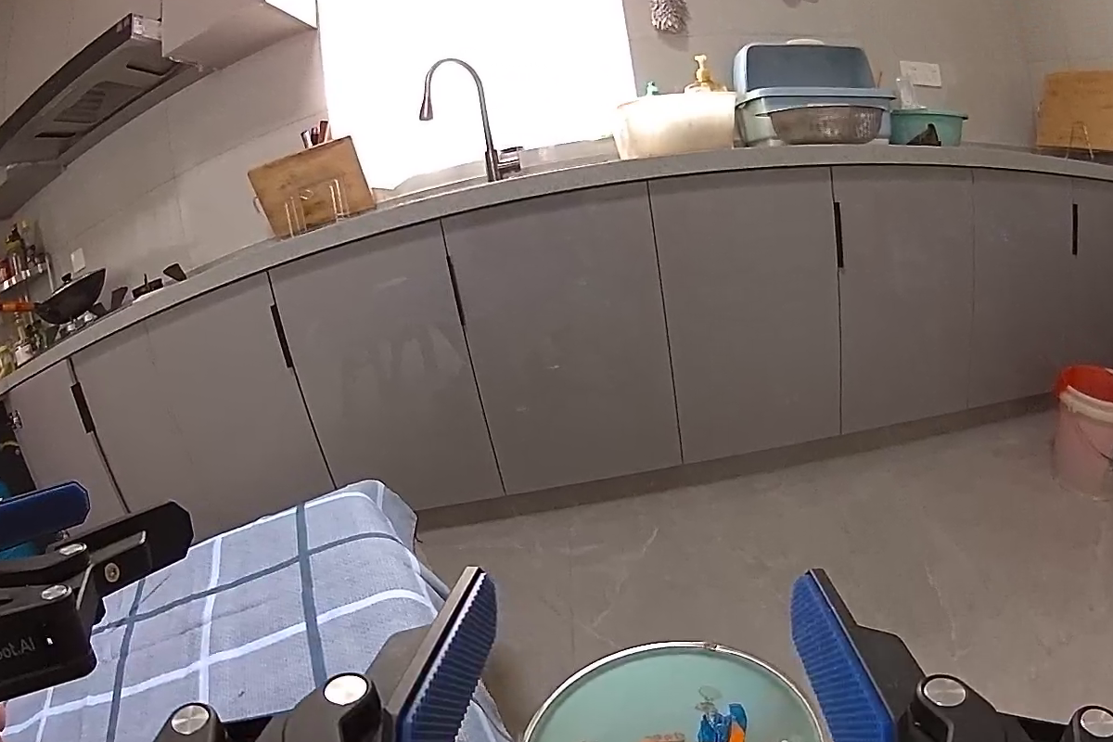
Q1. Hooking the pink bucket at (1098, 430) and towing it leftward across the picture would take it which way, toward the centre or away from the centre?
A1. Toward the centre

Q2. Want the pink bucket at (1098, 430) farther from the image centre? Push it from which side, left or right?
A2. Left

